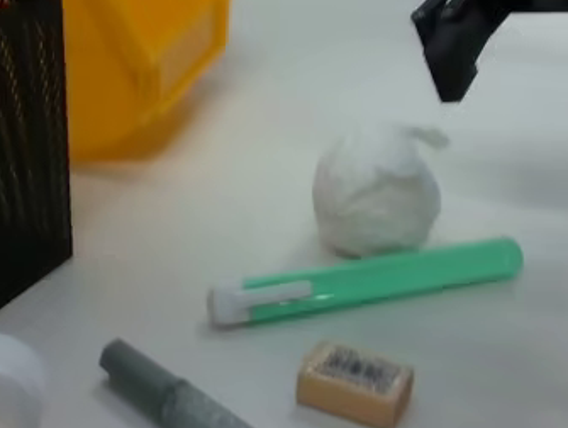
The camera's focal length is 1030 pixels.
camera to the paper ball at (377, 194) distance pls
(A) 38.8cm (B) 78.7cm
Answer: (A) 38.8cm
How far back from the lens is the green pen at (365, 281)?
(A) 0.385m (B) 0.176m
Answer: (A) 0.385m
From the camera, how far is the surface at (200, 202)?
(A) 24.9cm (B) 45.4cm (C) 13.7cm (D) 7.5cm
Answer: (B) 45.4cm
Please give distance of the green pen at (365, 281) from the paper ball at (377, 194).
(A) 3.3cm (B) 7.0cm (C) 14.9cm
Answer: (A) 3.3cm
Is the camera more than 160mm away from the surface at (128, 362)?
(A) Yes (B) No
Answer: (A) Yes
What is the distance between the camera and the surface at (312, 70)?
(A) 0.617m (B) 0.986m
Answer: (A) 0.617m
